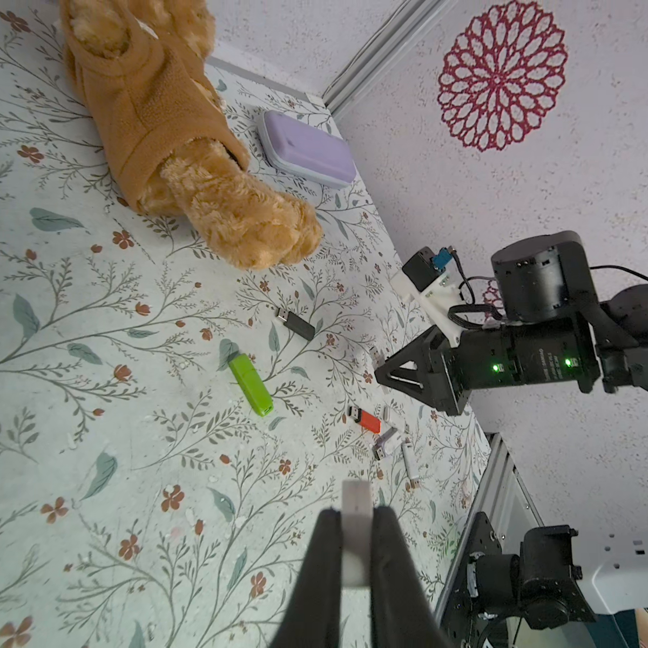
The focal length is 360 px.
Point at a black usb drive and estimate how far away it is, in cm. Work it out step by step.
Pixel: (291, 318)
Edges: (277, 311), (314, 336)
Apparent size = √((314 - 277)² + (336 - 311)²) = 45 px
Physical size ≈ 5.1 cm
Distance from the camera = focal length · physical size / apparent size = 360 · 5.1 / 45 = 40.8 cm
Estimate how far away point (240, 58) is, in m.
0.540
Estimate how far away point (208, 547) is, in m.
0.278
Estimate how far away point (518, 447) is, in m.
0.781
